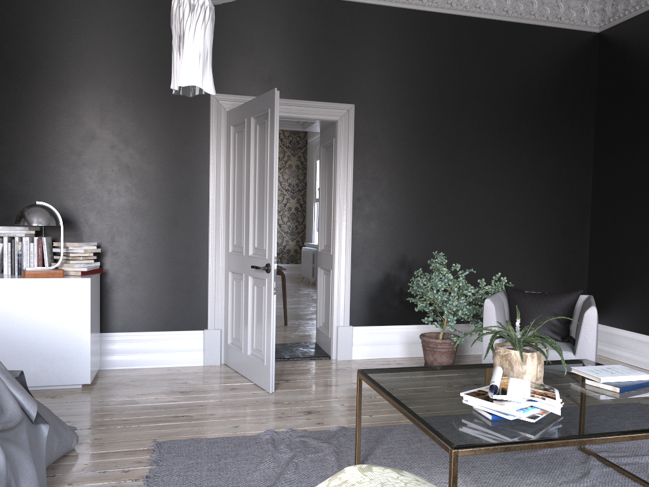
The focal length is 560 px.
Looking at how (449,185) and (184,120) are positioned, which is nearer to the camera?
(184,120)

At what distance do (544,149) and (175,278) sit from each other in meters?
4.10

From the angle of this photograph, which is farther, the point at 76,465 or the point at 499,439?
the point at 76,465

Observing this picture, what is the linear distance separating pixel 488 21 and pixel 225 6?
8.87 ft

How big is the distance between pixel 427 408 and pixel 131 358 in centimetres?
351

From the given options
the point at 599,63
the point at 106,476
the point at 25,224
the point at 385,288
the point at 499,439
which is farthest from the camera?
the point at 599,63

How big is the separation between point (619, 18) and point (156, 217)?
5.15 metres

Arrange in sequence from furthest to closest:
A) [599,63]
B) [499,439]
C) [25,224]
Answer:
1. [599,63]
2. [25,224]
3. [499,439]

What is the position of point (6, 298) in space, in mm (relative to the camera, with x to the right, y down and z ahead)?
(-2410, 330, 4261)

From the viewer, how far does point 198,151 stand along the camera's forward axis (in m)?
5.19

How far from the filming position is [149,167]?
16.7 feet

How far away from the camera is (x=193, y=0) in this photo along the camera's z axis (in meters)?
2.19

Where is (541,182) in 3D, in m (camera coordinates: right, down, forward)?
(2.36, -0.78, 6.12)

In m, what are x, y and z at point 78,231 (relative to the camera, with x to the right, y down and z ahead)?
(-2.17, -0.21, 4.97)

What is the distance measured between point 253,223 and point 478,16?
10.7ft

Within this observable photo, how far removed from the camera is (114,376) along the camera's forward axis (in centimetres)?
482

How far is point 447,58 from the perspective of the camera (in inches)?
227

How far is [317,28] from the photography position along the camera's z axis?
17.7 feet

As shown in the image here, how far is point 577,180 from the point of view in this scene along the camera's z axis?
20.4 feet

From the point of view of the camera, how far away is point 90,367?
4.44m

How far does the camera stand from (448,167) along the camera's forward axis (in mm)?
5831

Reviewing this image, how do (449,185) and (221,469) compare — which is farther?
(449,185)

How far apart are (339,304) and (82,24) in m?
3.44
